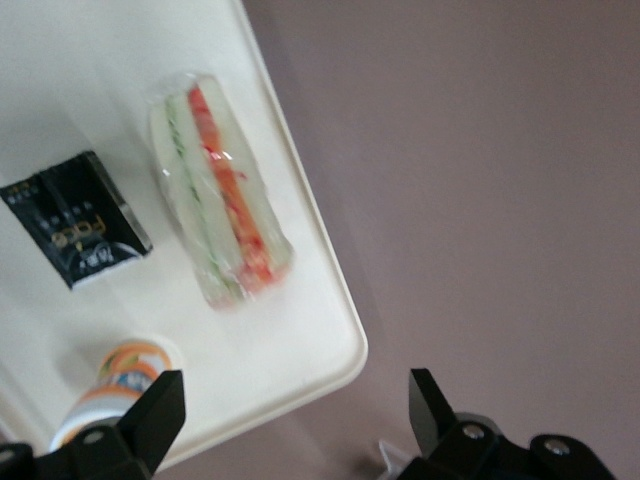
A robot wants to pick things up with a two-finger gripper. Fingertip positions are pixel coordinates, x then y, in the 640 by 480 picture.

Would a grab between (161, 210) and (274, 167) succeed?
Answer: Yes

